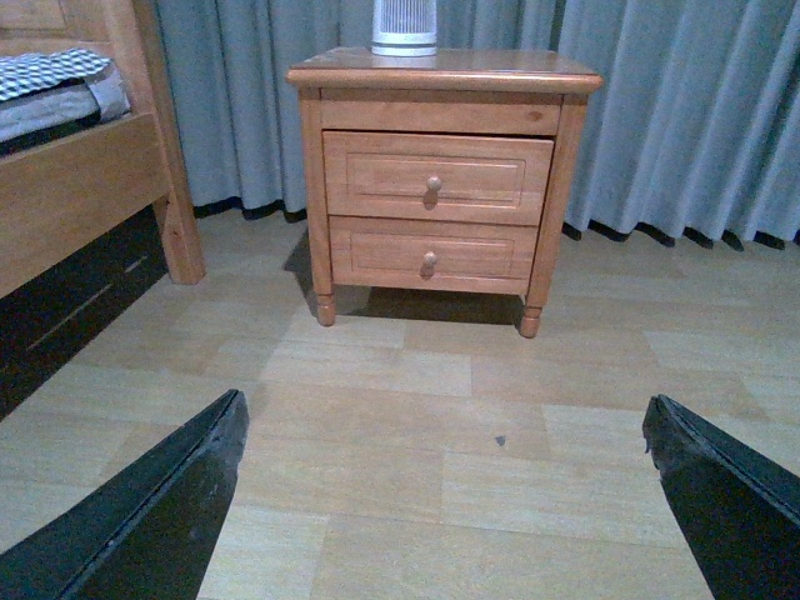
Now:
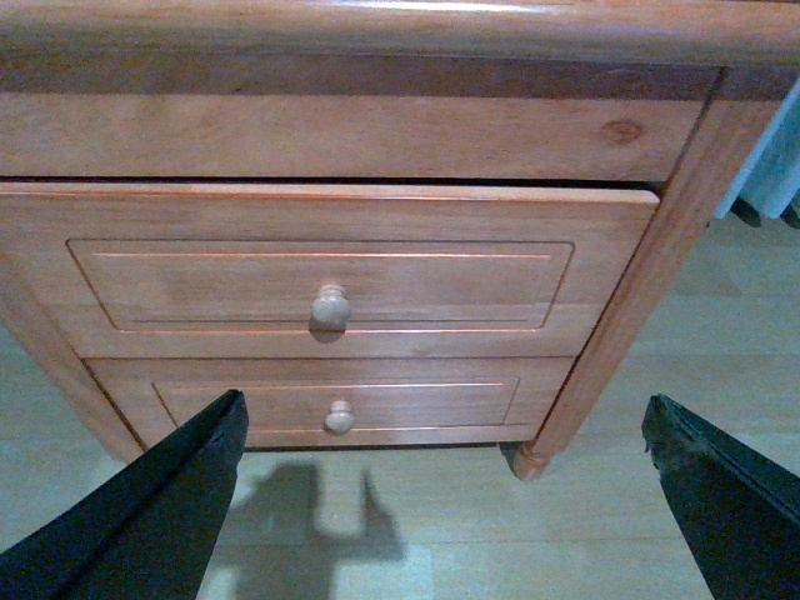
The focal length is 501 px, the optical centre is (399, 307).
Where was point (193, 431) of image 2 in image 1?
on the gripper
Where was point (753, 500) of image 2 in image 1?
on the gripper
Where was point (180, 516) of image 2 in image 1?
on the gripper
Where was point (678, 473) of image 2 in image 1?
on the gripper
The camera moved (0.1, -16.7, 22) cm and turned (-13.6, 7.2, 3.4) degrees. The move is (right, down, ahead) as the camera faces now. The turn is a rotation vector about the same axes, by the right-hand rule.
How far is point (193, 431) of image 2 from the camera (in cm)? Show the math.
In image 1: it moves with the camera, so can't triangulate
Estimated depth ≈ 8.4 cm
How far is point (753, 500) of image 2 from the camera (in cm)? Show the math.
In image 1: it moves with the camera, so can't triangulate
Estimated depth ≈ 7.4 cm
